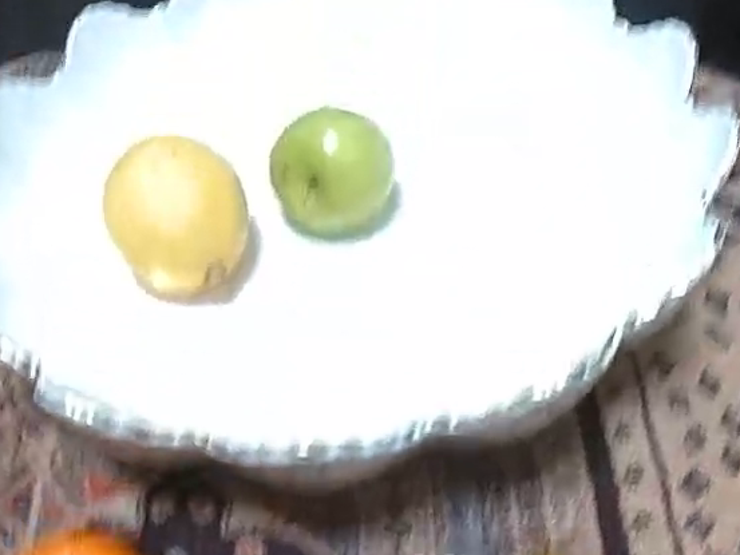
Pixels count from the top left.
<question>Across the image, toward the green apple, which way does the yellow lemon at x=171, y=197 need to go? Left or right?</question>
<answer>right</answer>
<question>Is the green apple narrow enough to fit in the gripper, which opens to 0.08 m? Yes or no?</question>
<answer>yes</answer>
